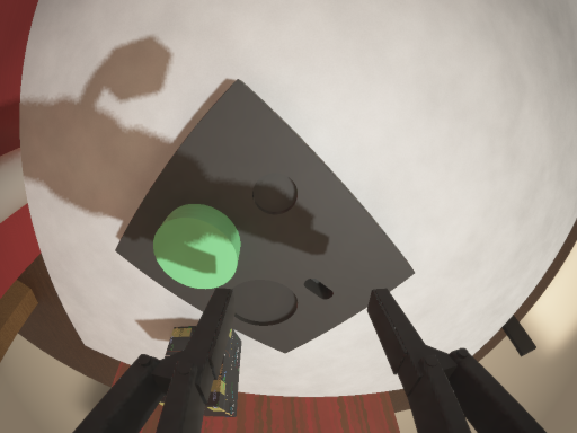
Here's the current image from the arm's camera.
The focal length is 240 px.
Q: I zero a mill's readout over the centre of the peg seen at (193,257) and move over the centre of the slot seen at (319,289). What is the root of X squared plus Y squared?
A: 9.0 centimetres
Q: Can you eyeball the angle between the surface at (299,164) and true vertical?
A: 90°
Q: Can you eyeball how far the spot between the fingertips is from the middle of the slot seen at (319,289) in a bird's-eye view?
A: 4.0 centimetres
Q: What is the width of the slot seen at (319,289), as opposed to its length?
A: 1.1 centimetres
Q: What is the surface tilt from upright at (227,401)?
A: 0°
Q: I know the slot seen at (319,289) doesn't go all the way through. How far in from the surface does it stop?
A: 1.6 centimetres
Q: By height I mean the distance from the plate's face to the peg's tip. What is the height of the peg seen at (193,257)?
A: 1.7 centimetres
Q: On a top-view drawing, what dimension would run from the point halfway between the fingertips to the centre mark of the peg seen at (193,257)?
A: 6.1 centimetres
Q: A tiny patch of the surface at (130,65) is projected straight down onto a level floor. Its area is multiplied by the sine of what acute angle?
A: 90°
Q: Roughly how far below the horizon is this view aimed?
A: 62°
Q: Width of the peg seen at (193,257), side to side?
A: 5.1 centimetres
